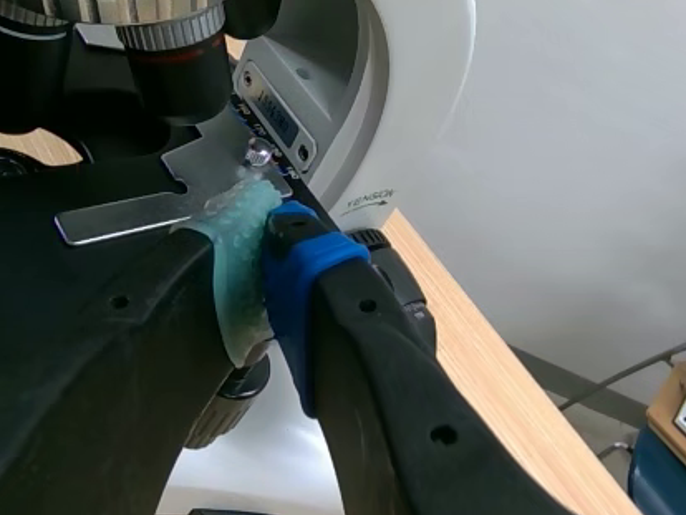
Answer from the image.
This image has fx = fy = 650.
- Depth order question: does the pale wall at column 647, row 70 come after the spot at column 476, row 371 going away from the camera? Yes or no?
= yes
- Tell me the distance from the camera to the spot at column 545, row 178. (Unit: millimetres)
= 1248
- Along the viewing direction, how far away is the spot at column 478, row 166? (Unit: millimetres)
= 1234
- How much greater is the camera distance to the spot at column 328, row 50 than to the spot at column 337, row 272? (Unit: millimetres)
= 116
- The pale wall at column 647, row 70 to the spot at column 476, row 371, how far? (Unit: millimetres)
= 866
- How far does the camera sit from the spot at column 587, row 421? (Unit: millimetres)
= 1467
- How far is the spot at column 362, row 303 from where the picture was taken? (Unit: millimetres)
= 95
